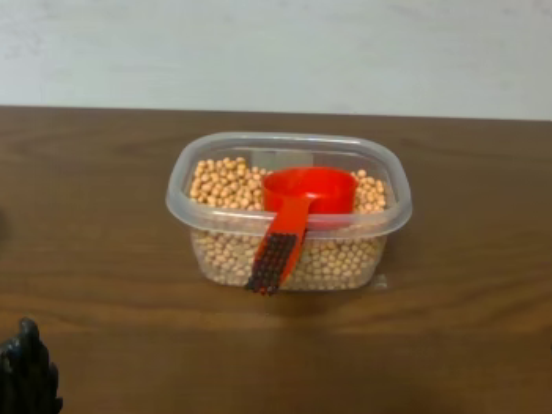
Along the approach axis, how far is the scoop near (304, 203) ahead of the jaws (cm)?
20.9 cm
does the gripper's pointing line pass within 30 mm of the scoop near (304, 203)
No
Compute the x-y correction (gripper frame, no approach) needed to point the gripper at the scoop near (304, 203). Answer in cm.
Right 0.5 cm / down 6.7 cm
